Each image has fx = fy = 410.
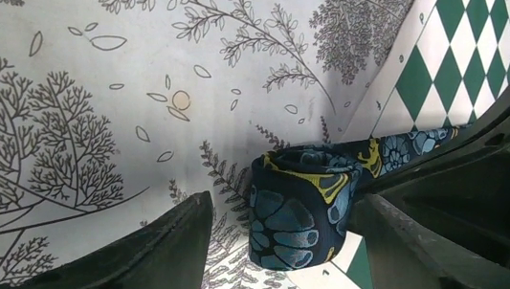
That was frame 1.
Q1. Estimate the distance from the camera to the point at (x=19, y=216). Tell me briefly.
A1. Depth: 12.5cm.

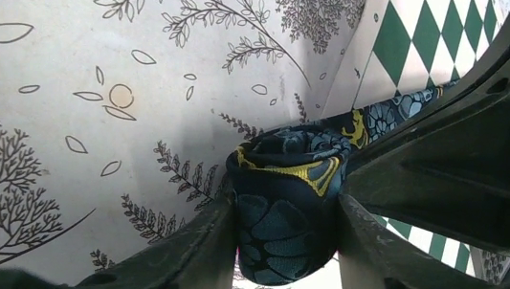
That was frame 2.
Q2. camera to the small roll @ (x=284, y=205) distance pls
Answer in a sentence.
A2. It's 12.5cm away.

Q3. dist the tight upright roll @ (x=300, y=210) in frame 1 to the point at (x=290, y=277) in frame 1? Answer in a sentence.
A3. They're about 6.9cm apart.

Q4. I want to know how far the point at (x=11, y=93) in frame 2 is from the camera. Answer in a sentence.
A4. It's 10.6cm away.

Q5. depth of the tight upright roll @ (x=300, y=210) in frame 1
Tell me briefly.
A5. Roughly 15.1cm.

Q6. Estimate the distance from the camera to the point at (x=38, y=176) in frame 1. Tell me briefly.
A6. Maybe 12.7cm.

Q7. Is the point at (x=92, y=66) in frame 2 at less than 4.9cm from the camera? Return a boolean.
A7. false

